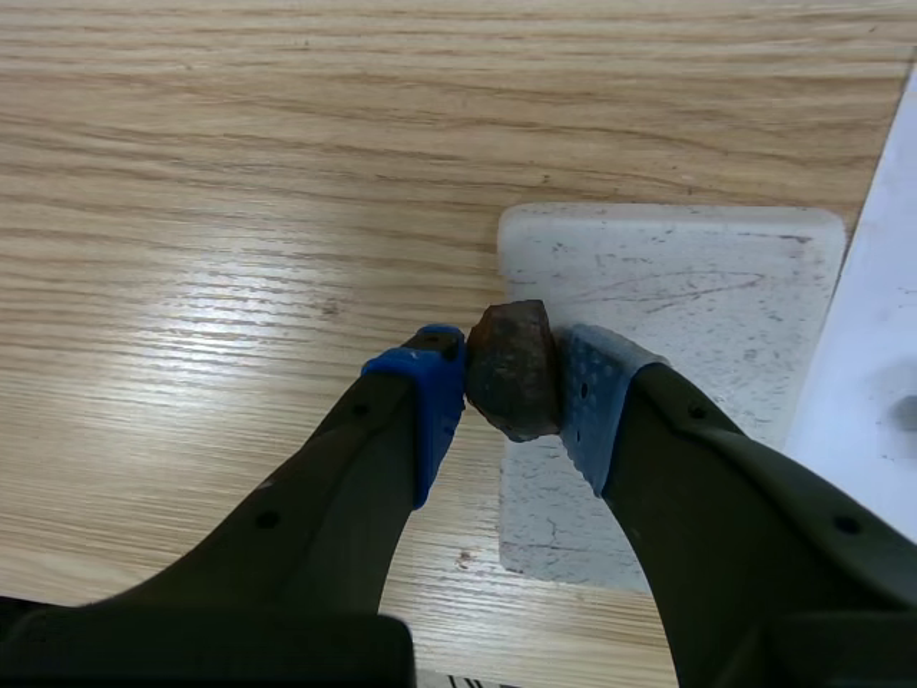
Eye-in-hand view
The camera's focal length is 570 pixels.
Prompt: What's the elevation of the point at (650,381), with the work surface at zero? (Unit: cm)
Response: 2.3

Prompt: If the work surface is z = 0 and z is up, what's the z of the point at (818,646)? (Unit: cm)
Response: 8.1

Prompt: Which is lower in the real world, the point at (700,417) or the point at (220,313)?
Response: point at (220,313)

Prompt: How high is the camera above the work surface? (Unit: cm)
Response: 11.8

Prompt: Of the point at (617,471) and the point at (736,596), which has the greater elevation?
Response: point at (736,596)

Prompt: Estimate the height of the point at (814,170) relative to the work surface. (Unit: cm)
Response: 0.0

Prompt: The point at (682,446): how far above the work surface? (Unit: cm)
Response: 3.8

